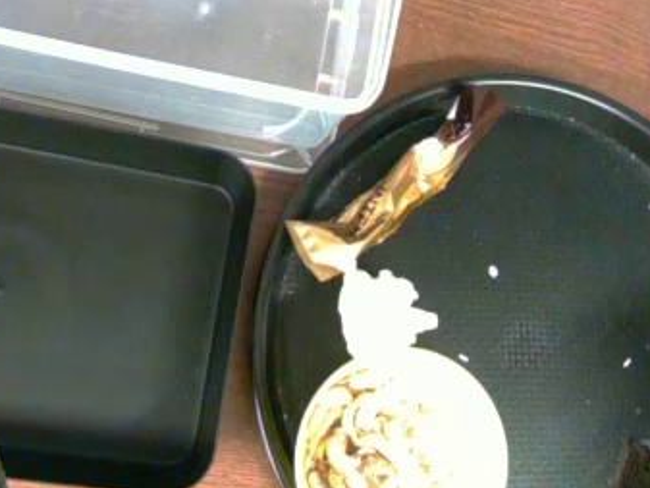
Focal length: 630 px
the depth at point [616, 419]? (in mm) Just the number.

417

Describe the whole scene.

A wooden surface holds a clear bin, a black rectangular tray and a large round black tray. On the round tray are a shiny gold wrapper, a crumpled white item and a round white container with pale and brown contents. A few small white bits are scattered on the round tray, and part of the picture is overexposed.

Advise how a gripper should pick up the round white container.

Grip it gently by its sides and keep it level so that nothing inside spills.

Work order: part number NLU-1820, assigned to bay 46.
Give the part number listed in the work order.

NLU-1820

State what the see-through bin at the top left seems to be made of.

It seems to be made of clear plastic.

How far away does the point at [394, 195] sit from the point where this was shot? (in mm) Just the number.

390

